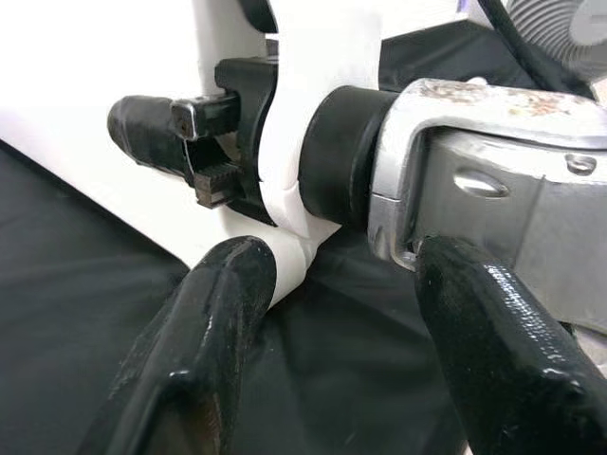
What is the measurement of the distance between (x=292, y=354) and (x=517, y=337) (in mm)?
146

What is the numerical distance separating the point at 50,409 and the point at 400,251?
16.8 centimetres

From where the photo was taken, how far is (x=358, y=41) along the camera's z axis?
122mm

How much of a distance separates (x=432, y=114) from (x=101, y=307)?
0.653ft

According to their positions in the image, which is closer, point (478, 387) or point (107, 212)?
point (478, 387)

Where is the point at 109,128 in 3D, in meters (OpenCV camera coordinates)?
(-0.086, -0.043, 0.169)

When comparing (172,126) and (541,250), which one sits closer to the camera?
(541,250)

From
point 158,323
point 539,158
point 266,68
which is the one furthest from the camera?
point 266,68

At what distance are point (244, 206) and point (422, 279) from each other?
0.068m

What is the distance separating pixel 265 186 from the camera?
116 millimetres

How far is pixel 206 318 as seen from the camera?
0.063 m

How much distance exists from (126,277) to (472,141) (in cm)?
20.6

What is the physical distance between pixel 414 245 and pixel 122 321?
0.539 ft

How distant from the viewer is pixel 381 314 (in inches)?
8.34

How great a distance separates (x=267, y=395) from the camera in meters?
0.176

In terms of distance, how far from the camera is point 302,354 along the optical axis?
7.58 inches

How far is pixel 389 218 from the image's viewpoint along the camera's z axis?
105 mm

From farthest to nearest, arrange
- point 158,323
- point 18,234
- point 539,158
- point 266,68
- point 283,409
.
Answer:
1. point 18,234
2. point 283,409
3. point 266,68
4. point 539,158
5. point 158,323

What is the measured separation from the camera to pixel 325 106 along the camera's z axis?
113mm

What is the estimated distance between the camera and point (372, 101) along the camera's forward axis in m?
0.109

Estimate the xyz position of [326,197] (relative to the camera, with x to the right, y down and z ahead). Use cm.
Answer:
(0.6, -0.9, 11.4)

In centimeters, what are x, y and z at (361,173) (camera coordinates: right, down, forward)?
(1.5, -1.5, 10.7)

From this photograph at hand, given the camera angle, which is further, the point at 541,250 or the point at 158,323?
the point at 541,250
